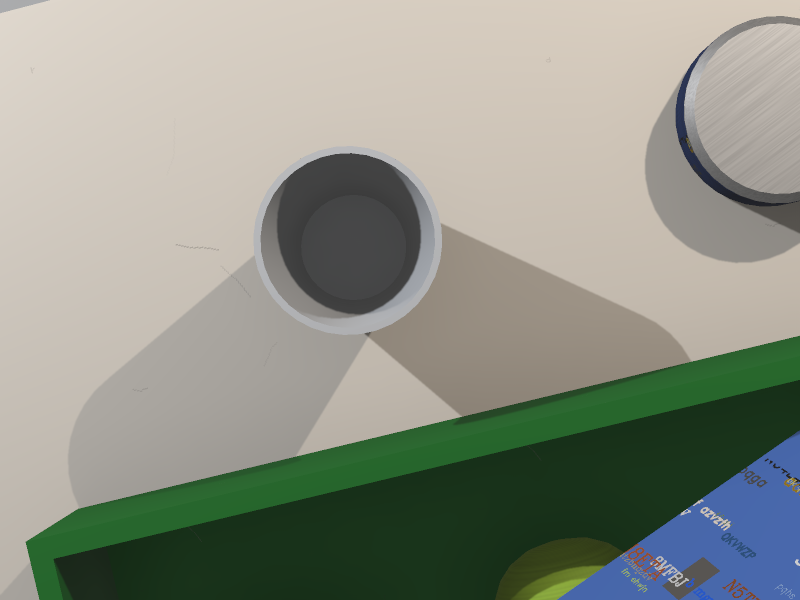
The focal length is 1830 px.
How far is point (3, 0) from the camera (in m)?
1.478
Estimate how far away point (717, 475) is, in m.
0.857
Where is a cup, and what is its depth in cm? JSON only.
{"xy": [347, 240], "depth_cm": 85.6}
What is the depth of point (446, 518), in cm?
85.7
